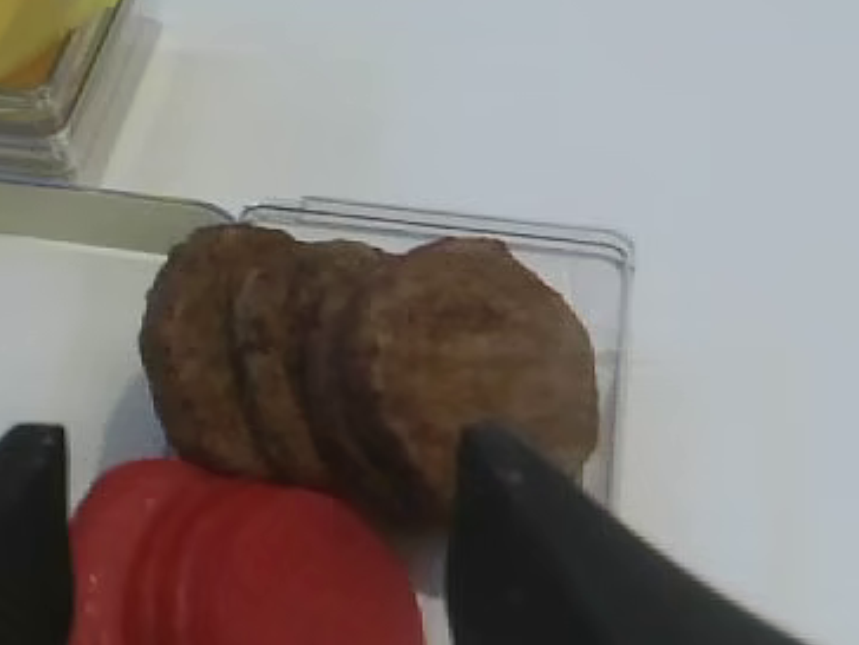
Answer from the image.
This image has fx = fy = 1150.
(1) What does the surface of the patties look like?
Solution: Mottled brown with uneven, bumpy edges
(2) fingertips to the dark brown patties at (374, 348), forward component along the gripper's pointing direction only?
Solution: Around 20.1 centimeters.
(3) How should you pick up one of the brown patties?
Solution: Grip the top one gently by its edges so that it doesn't get crushed and the others stay put.
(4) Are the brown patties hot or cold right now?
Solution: I can't tell their temperature from a photo.
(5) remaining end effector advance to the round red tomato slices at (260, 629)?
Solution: Around 14.6 centimeters.
